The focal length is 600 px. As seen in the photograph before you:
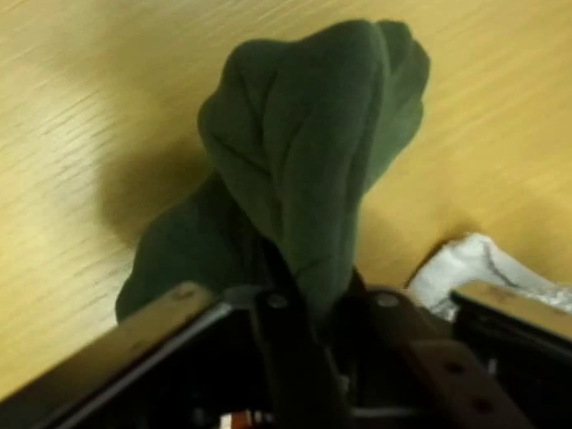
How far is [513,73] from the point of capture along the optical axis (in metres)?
0.245

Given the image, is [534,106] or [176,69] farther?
[534,106]

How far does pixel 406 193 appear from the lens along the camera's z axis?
0.248 meters

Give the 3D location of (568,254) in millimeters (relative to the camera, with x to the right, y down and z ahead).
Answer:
(115, 16, 268)

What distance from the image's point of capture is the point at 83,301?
230 mm

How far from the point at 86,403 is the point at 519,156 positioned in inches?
8.28

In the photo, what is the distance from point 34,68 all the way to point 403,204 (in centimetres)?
15.0

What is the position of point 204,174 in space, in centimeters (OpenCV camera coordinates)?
(-3.1, -1.5, 22.9)

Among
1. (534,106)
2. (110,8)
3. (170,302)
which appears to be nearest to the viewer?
(170,302)

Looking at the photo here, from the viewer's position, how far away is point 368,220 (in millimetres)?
247

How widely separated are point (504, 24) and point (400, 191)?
0.072 metres

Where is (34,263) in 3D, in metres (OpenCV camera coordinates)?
(-0.097, 0.019, 0.222)

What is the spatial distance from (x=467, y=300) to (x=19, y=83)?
0.165 metres

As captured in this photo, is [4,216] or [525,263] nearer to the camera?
[4,216]

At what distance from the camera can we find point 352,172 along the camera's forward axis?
140 mm

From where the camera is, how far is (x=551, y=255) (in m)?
0.267

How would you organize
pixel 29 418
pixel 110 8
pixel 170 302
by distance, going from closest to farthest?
pixel 29 418 → pixel 170 302 → pixel 110 8

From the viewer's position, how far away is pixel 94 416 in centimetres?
9.0

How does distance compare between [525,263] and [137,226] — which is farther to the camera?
[525,263]

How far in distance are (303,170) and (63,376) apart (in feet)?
0.233

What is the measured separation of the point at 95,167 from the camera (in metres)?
0.219

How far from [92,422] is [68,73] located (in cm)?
15.4

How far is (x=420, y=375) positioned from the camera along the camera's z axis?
99mm
